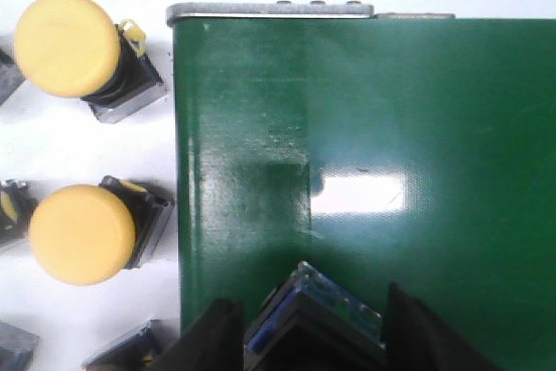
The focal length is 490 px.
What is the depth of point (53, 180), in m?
0.259
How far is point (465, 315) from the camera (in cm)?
20.4
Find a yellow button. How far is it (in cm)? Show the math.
Location: (66, 40)
Edges: (14, 48), (119, 48)
Span in pixels = 119 − 14 = 105 px
Actual span ≈ 3.8 cm
Depth = focal length × actual span / span in pixels = 490 × 3.8 / 105 = 17.7 cm
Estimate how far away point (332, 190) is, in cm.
19.9
